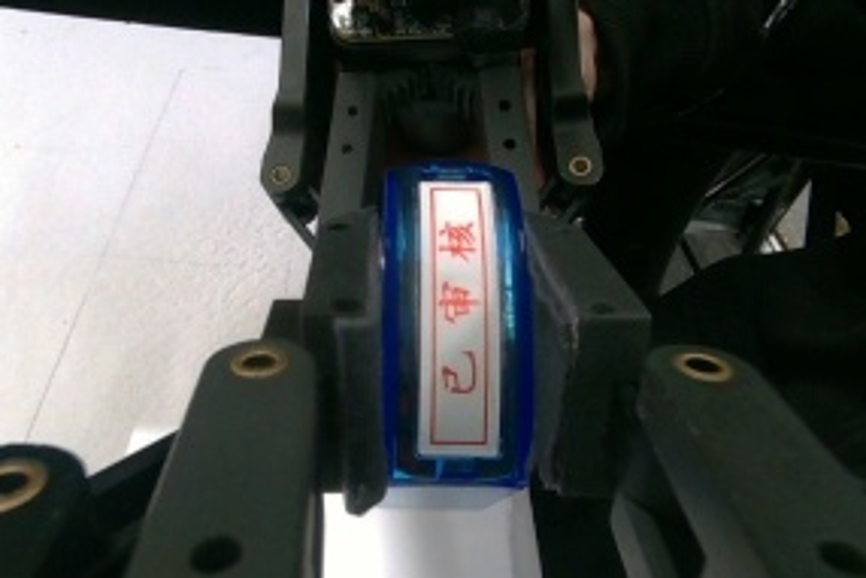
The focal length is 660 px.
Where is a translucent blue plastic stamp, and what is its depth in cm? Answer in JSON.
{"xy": [455, 276], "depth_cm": 10.2}
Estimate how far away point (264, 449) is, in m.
0.07
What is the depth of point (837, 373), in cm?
30.4
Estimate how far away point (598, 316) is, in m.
0.08
